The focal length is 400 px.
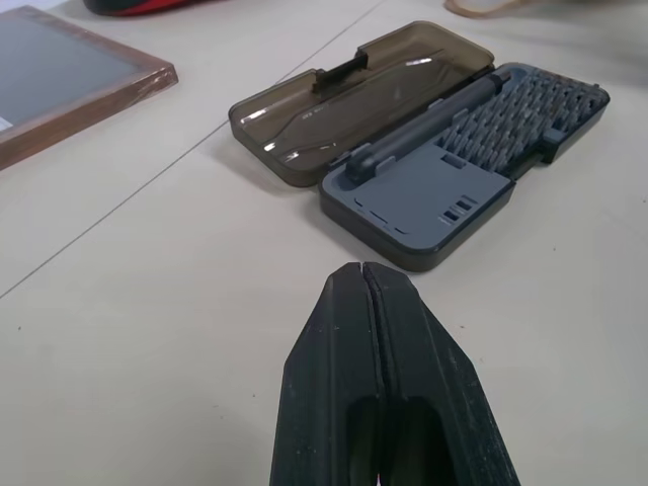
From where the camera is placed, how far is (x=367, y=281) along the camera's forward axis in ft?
0.265

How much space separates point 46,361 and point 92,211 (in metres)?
0.103

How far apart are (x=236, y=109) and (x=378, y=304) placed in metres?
0.243

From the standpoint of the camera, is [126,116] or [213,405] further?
[126,116]

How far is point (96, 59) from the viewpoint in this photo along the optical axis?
356 mm

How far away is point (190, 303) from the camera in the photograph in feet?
0.643

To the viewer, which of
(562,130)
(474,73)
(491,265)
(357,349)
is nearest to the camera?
(357,349)

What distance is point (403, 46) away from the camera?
1.116ft

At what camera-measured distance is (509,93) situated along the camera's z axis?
26.9 cm

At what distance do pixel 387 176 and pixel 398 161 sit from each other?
16 mm

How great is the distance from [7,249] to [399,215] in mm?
224

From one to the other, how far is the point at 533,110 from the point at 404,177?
0.342ft

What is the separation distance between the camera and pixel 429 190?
0.215m

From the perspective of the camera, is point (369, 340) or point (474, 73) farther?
point (474, 73)

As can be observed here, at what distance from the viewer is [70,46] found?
1.245 ft

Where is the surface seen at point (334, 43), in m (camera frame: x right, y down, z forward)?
(0.009, -0.195, 0.383)

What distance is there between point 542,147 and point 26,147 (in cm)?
34.5

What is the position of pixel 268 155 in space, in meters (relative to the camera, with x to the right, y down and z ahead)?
(-0.035, -0.057, 0.254)

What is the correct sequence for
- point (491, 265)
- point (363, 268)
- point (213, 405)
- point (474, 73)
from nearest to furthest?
1. point (363, 268)
2. point (213, 405)
3. point (491, 265)
4. point (474, 73)

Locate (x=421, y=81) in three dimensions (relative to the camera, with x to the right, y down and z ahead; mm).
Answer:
(74, -125, 303)

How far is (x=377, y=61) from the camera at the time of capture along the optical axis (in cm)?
32.7

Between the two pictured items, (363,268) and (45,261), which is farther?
(45,261)

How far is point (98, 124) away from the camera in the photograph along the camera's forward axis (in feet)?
1.041
